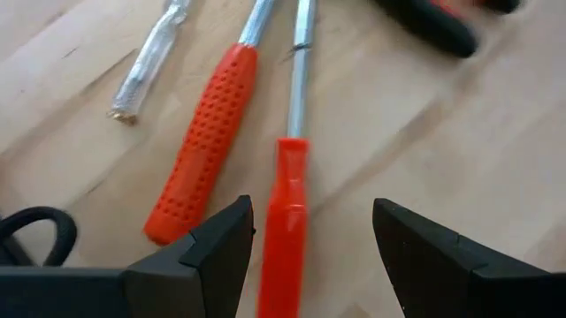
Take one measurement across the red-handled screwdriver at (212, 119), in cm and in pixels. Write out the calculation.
True size ≈ 2.2 cm
Edge pixels: (195, 112), (236, 130)
Apparent size = √((236 − 195)² + (130 − 112)²) = 45 px
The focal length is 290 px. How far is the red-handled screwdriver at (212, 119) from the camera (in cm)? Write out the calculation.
Distance = focal length × true size ÷ apparent size = 290 × 2.2 ÷ 45 = 14.2 cm
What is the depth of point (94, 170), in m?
0.150
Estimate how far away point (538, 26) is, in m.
0.162
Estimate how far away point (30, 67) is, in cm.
15.7
